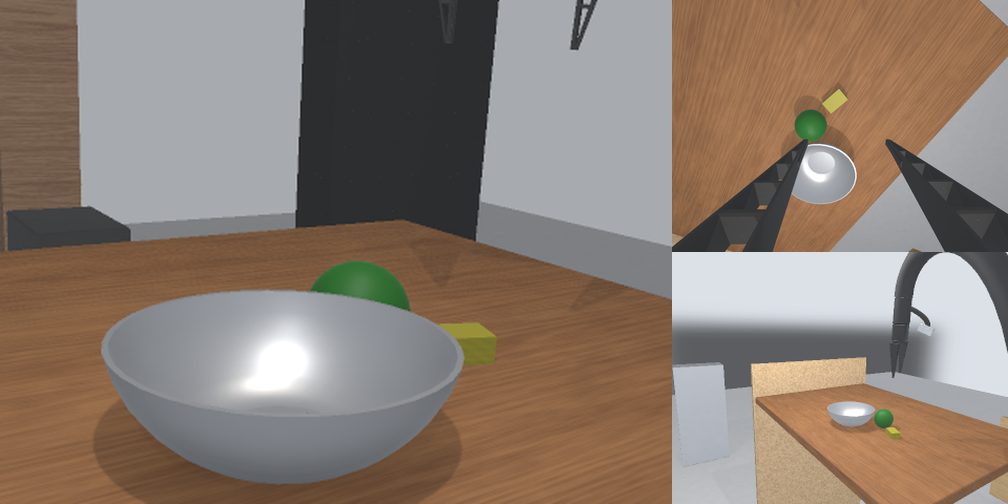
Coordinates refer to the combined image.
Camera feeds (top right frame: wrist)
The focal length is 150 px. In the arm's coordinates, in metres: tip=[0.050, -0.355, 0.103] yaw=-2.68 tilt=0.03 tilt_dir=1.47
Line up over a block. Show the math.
Block: at (835, 100)
Spot straight below the gripper: (842, 99)
Error right in the image: about -0.016 m
Error up in the image: about -0.002 m
Image right, in the arm's axes = (cos(yaw), sin(yaw)) = (cos(-2.68), sin(-2.68)) = (-0.895, -0.445)
Image up, in the arm's axes = (-sin(yaw), cos(yaw)) = (0.445, -0.895)
Move = error right * image right + error up * image up = -0.016 * (-0.895, -0.445) + (-0.002) * (0.445, -0.895) = (0.013, 0.009) m
Goal = tip + move = (0.050, -0.355) + (0.013, 0.009) = (0.063, -0.346) m
Length of the move = sqrt(0.013^2 + 0.009^2) = 0.016 m
Lined up before the move (within 0.02 m)? 0.016 < 0.02, so yes
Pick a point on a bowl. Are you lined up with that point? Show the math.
Bowl: at (824, 175)
Spot straight below the gripper: (842, 99)
Error right in the image: about -0.043 m
Error up in the image: about -0.206 m
Image right, in the arm's axes = (cos(yaw), sin(yaw)) = (cos(-2.68), sin(-2.68)) = (-0.895, -0.445)
Image up, in the arm's axes = (-sin(yaw), cos(yaw)) = (0.445, -0.895)
Move = error right * image right + error up * image up = -0.043 * (-0.895, -0.445) + (-0.206) * (0.445, -0.895) = (-0.053, 0.204) m
Goal = tip + move = (0.050, -0.355) + (-0.053, 0.204) = (-0.003, -0.151) m
Length of the move = sqrt((-0.053)^2 + 0.204^2) = 0.211 m
Lined up (within 0.02 m)? 0.211 >= 0.02, so no
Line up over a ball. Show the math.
Ball: at (811, 125)
Spot straight below the gripper: (842, 99)
Error right in the image: about -0.060 m
Error up in the image: about -0.039 m
Image right, in the arm's axes = (cos(yaw), sin(yaw)) = (cos(-2.68), sin(-2.68)) = (-0.895, -0.445)
Image up, in the arm's axes = (-sin(yaw), cos(yaw)) = (0.445, -0.895)
Move = error right * image right + error up * image up = -0.060 * (-0.895, -0.445) + (-0.039) * (0.445, -0.895) = (0.036, 0.062) m
Goal = tip + move = (0.050, -0.355) + (0.036, 0.062) = (0.086, -0.293) m
Length of the move = sqrt(0.036^2 + 0.062^2) = 0.072 m
Lined up before the move (within 0.02 m)? 0.072 >= 0.02, so no
